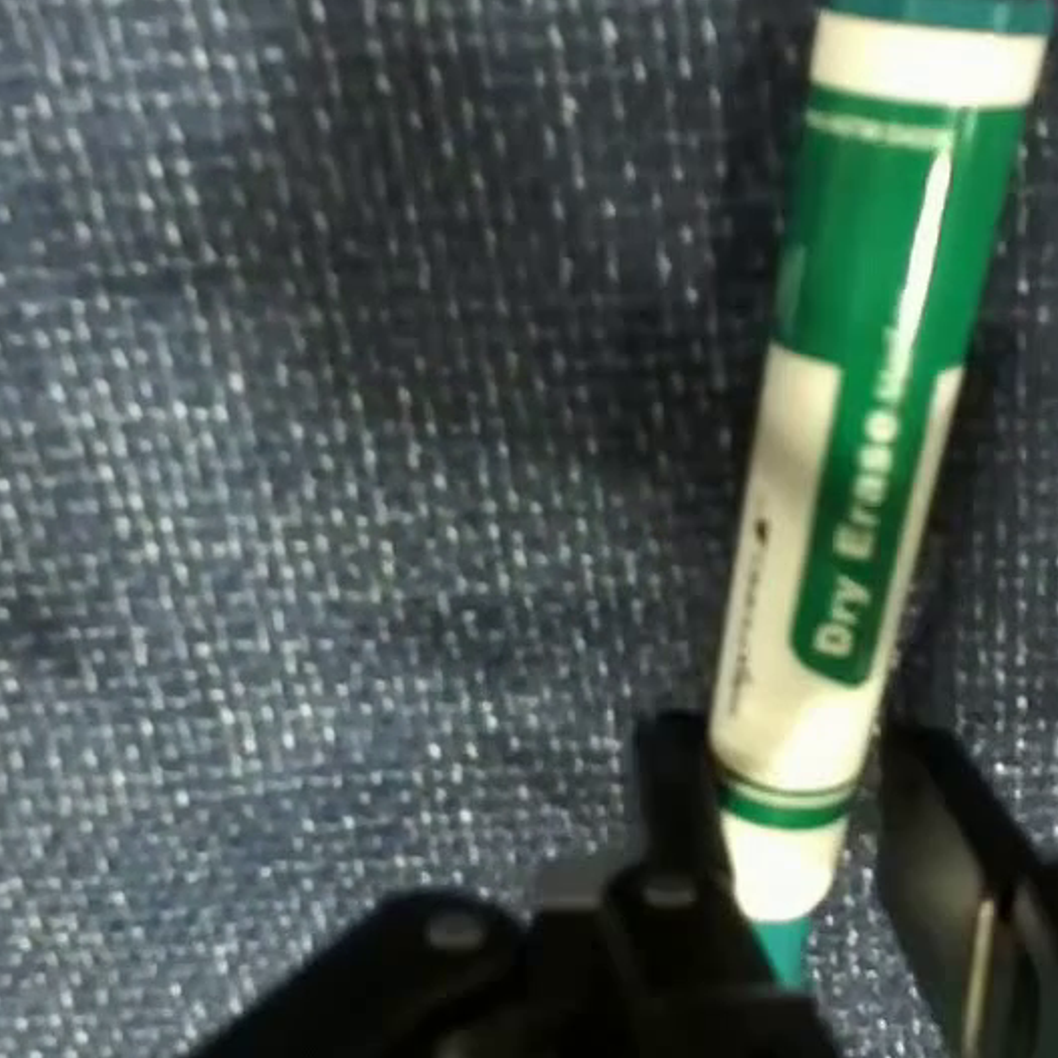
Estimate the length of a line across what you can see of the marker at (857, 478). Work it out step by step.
Actual span ≈ 1.7 cm
Edges: (753, 453), (931, 497)
Span in pixels = √((931 − 753)² + (497 − 453)²) = 183 px
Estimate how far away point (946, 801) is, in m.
0.15
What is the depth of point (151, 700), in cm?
17.0
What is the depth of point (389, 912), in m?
0.12
